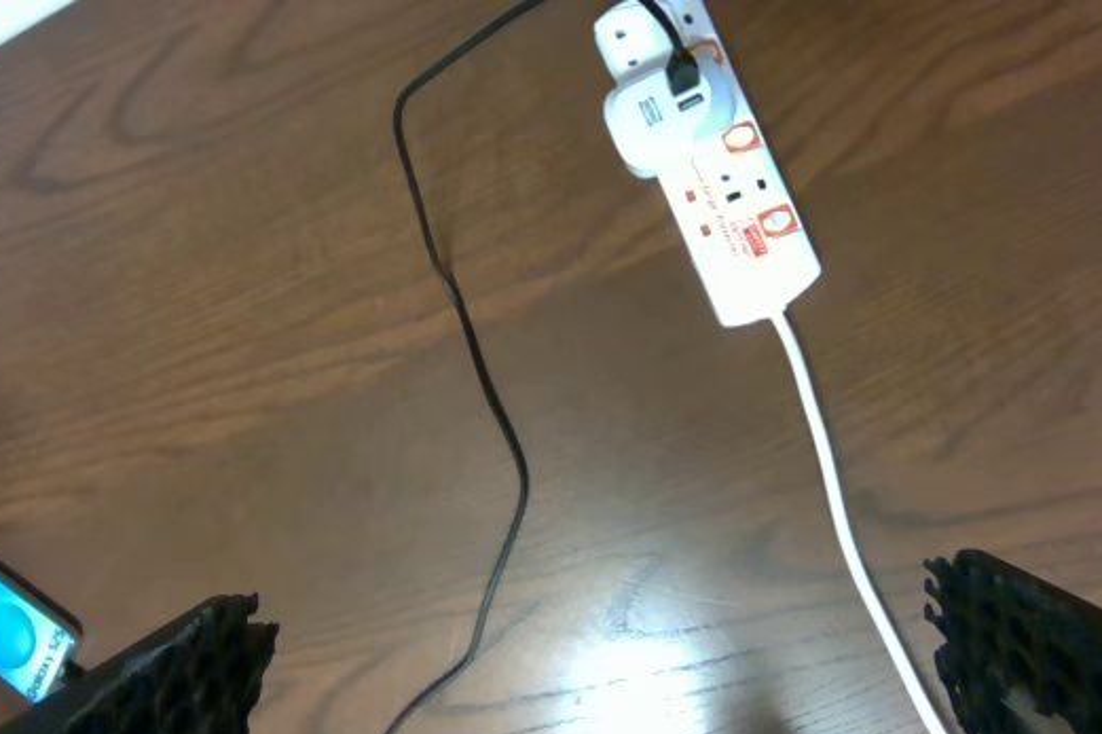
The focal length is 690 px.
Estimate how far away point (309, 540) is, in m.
0.481
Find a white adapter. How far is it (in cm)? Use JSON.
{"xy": [688, 136], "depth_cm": 37.2}
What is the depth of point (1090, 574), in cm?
38.8
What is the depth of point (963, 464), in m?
0.399
